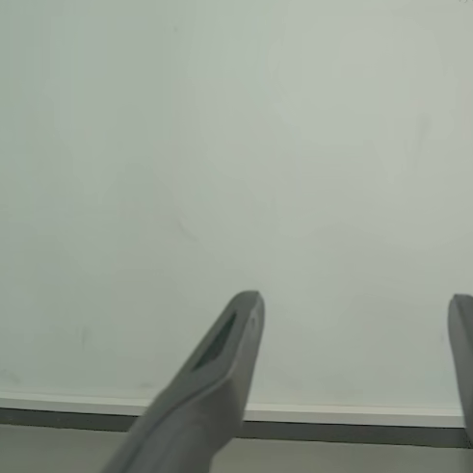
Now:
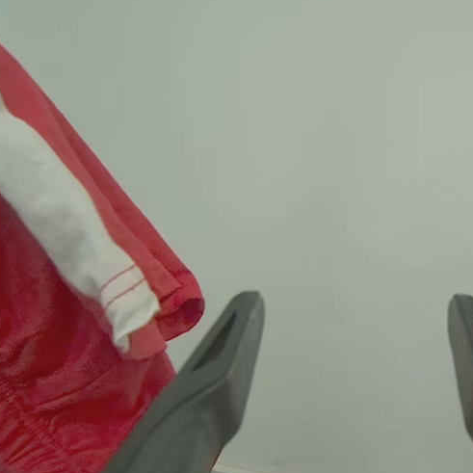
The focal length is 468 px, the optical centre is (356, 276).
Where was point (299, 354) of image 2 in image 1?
[147, 275]
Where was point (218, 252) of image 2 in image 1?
[42, 172]
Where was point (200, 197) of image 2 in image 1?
[13, 109]
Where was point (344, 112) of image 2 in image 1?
[164, 11]
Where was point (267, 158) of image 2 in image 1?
[85, 63]
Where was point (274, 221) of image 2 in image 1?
[101, 134]
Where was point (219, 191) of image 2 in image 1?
[34, 101]
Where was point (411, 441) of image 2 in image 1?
[269, 350]
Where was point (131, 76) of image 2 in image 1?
out of view
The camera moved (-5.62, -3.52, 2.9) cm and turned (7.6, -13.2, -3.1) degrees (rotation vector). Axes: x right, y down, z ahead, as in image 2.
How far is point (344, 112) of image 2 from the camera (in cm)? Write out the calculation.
Same point in image 1: (164, 11)
Lens distortion: small
With the camera's turn undone = (164, 11) rotated by (-7.6, 13.2, 3.1) degrees = (300, 94)
Shift in x = 300 - 344 = -44 px
Pixels from centre = 300 - 356 = -56 px
Depth = (focal length · move right - pixels from centre · move ahead) / shift = (468 · (-5.62) - (-56) · 2.9) / (-44) = (-2630.16 - (-162.4)) / (-44) = -2467.76 / (-44) = 56.1 cm
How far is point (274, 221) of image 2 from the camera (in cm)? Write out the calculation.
Same point in image 1: (101, 134)
Lens distortion: small
With the camera's turn undone = (101, 134) rotated by (-7.6, 13.2, 3.1) degrees = (238, 200)
Shift in x = 238 - 274 = -36 px
Pixels from centre = 238 - 356 = -118 px
Depth = (focal length · move right - pixels from centre · move ahead) / shift = (468 · (-5.62) - (-118) · 2.9) / (-36) = (-2630.16 - (-342.2)) / (-36) = -2287.96 / (-36) = 63.6 cm
